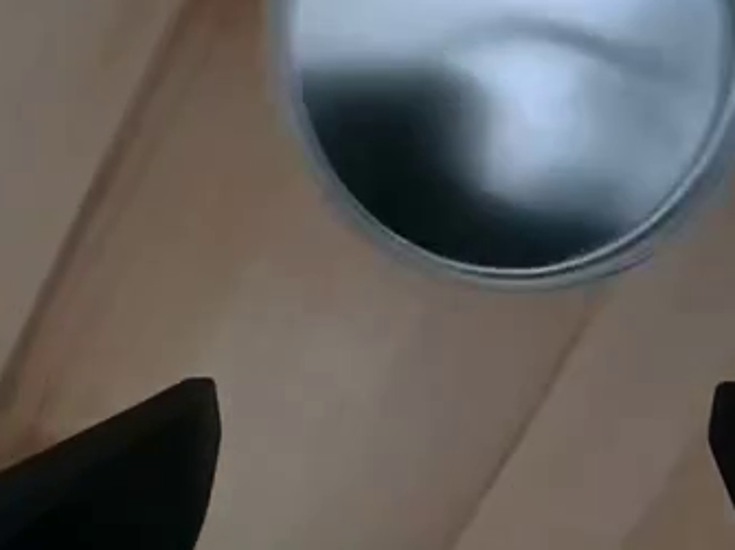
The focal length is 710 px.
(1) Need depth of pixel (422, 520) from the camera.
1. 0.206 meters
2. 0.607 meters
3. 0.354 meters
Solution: 1
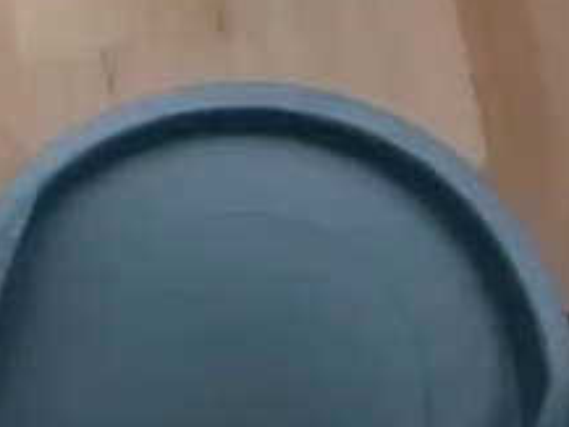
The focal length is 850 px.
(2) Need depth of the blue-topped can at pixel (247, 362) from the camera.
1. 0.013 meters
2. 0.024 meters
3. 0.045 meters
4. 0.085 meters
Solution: 4
